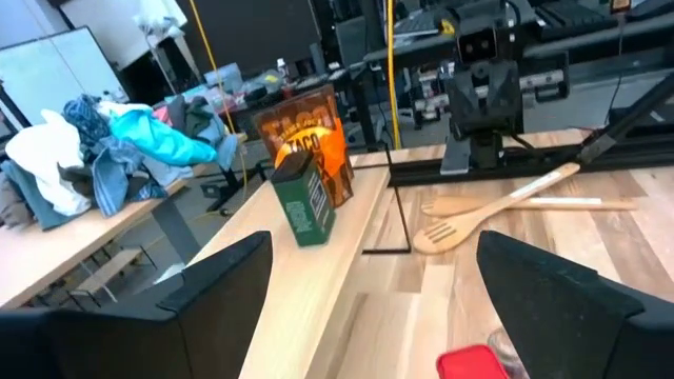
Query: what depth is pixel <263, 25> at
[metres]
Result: It's about 2.337 m away.
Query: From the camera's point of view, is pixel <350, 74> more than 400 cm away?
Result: No.
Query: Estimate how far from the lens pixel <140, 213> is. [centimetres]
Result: Its depth is about 108.6 cm.
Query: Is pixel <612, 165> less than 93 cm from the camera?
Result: Yes.
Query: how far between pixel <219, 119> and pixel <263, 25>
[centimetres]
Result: I get 122.4 cm.
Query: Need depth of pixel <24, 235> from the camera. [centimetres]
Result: It's roughly 118.5 cm from the lens.
